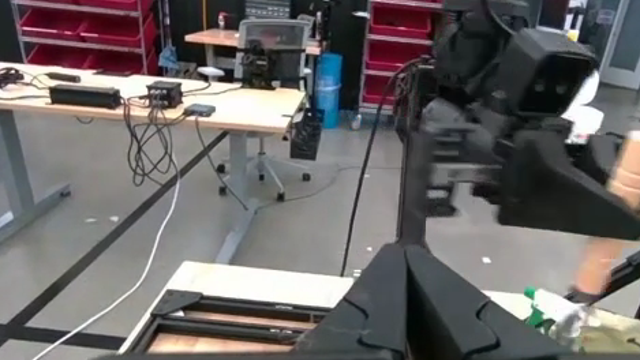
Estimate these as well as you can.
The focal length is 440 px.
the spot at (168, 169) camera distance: 11 ft
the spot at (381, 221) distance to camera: 9 ft
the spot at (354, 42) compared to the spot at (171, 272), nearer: the spot at (171, 272)
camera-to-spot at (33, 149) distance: 12 ft
